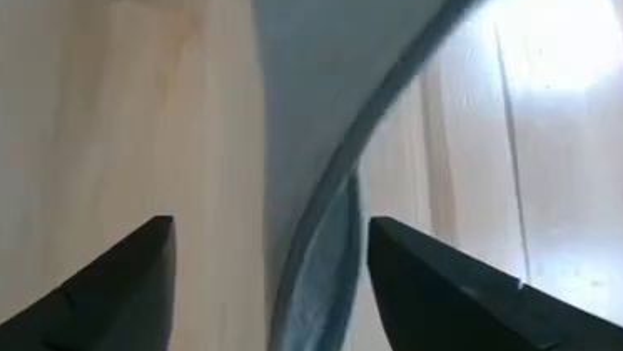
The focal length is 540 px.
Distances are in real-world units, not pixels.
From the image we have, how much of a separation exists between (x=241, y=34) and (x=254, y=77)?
16 millimetres

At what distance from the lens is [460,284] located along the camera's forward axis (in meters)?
0.080

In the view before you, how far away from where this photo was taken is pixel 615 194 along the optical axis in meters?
0.262

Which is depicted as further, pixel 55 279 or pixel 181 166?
pixel 181 166

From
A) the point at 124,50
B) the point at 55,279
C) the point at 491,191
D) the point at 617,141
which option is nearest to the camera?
the point at 55,279

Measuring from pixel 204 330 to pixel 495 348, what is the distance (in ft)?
0.347

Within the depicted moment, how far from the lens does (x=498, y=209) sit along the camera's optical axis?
22.6 centimetres

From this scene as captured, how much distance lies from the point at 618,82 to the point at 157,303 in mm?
268

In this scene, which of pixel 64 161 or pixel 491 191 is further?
pixel 491 191

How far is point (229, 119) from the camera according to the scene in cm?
17.7

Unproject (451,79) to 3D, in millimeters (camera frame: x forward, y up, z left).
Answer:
(230, 40, -56)

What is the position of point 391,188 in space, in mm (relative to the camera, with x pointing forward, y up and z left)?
(203, -4, -28)

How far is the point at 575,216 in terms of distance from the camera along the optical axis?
24.6 cm

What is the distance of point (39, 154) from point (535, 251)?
18.8 centimetres

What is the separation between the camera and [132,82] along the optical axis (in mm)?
164

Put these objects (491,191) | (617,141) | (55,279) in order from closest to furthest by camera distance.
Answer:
(55,279) → (491,191) → (617,141)

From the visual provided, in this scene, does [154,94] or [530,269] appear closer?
[154,94]

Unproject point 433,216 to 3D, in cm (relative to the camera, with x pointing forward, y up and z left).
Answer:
(21.0, -1.5, -4.4)

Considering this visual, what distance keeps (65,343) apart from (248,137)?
0.411 feet

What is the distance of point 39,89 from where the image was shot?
150 millimetres

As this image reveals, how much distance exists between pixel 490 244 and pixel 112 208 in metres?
0.142

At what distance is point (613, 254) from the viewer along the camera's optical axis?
25.1 centimetres

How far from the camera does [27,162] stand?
5.67 inches
